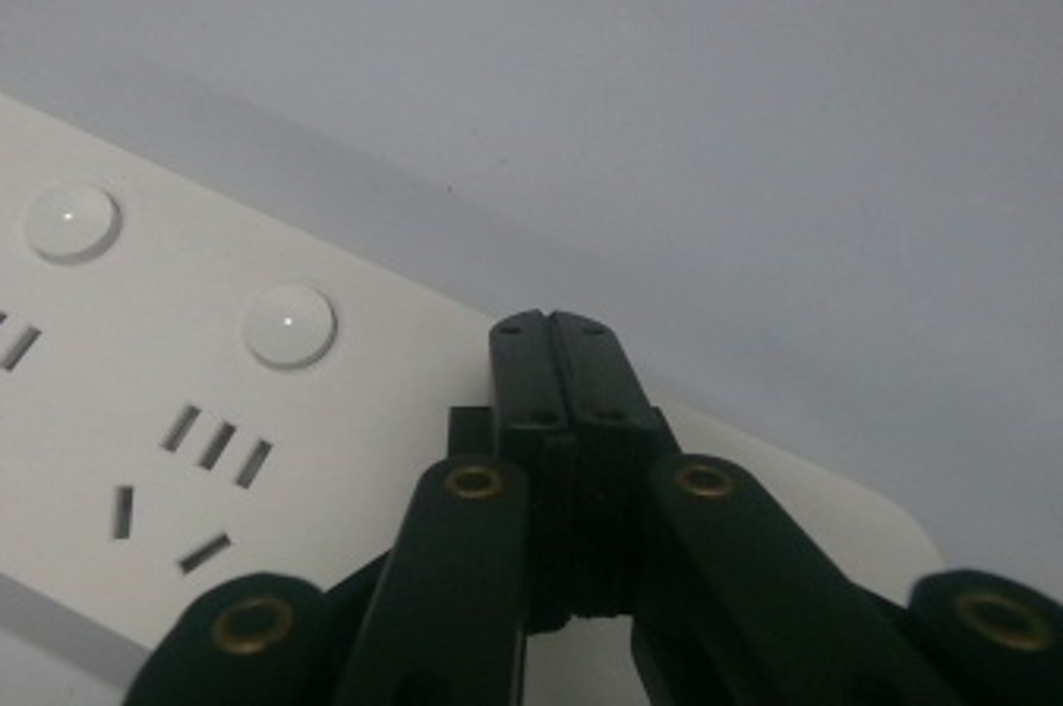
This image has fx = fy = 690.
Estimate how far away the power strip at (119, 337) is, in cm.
10.6
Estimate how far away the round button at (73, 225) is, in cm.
11.2
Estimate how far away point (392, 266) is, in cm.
15.3
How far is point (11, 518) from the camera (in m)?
0.10
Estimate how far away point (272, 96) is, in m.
0.16
